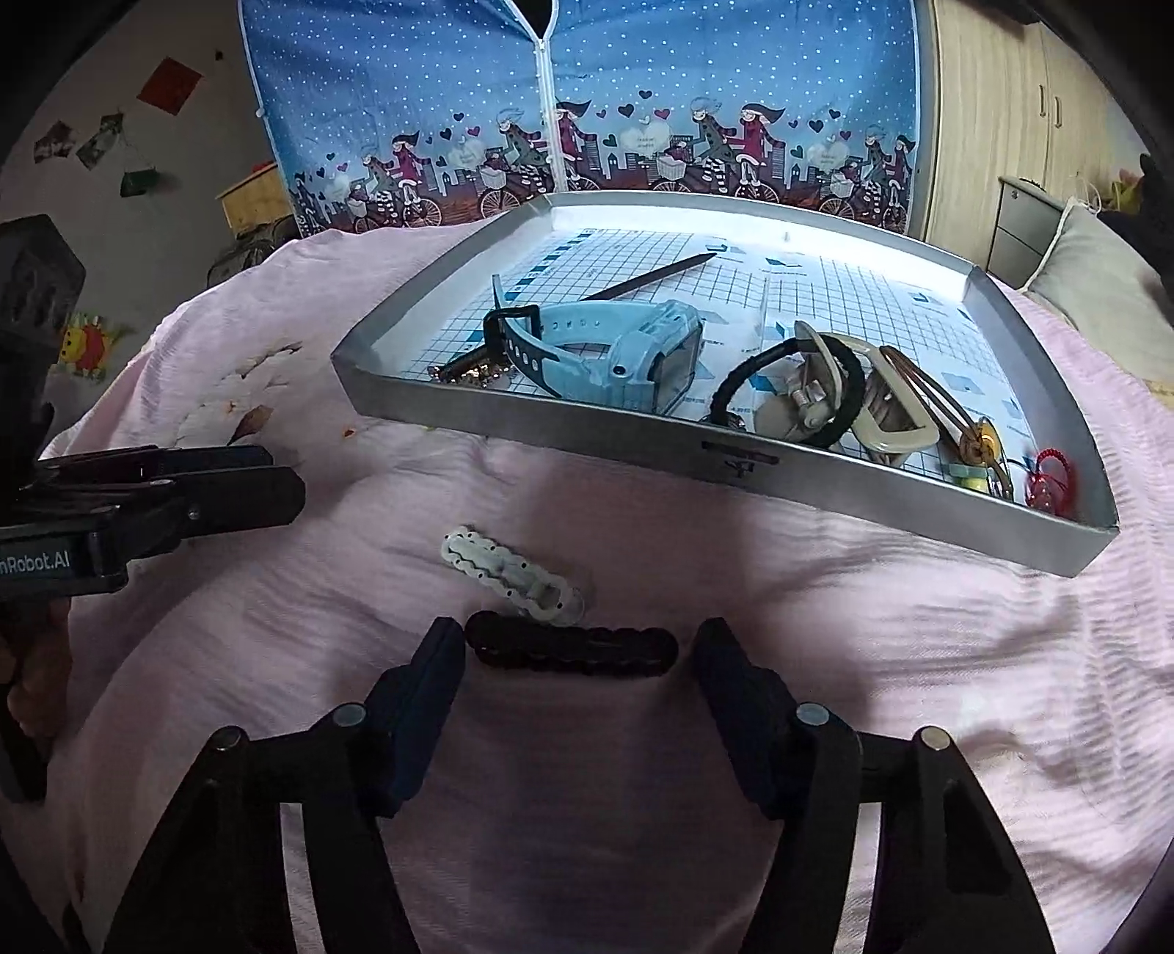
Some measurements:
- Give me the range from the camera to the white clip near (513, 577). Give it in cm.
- Maybe 13.1 centimeters.
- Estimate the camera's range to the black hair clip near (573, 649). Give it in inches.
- Somewhere near 4.3 inches.
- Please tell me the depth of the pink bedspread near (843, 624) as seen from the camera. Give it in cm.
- Somewhere near 10.5 centimeters.
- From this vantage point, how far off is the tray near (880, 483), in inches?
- 4.4 inches.
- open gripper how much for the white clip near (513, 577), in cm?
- Looks like 1.4 centimeters.
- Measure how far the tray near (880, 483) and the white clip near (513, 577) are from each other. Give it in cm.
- 11.3 centimeters or so.
